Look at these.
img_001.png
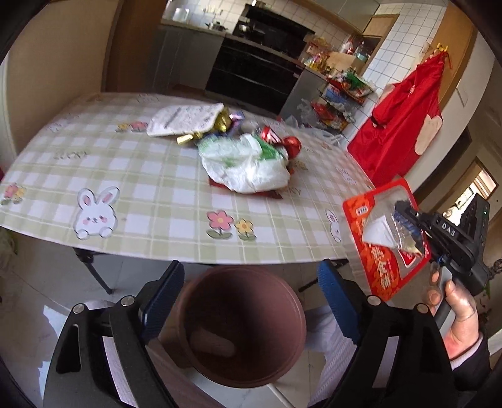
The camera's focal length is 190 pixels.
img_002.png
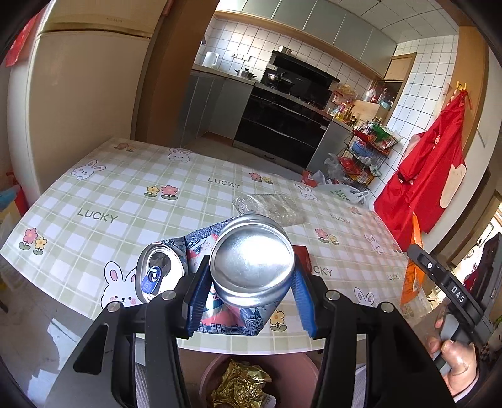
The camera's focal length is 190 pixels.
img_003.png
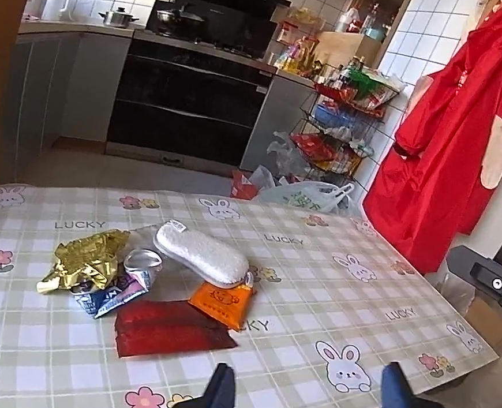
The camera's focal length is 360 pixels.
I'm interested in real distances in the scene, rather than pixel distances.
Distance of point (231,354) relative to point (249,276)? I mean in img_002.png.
~0.188 metres.
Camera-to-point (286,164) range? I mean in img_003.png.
~1.911 metres.
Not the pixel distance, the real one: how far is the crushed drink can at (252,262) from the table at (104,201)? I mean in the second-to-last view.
~0.373 metres.
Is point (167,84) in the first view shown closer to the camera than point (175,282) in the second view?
No.
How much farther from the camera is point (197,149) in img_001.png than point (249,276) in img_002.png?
0.290 metres.
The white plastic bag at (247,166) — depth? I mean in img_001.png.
~0.293 metres.
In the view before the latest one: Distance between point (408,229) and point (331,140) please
~1.437 metres.
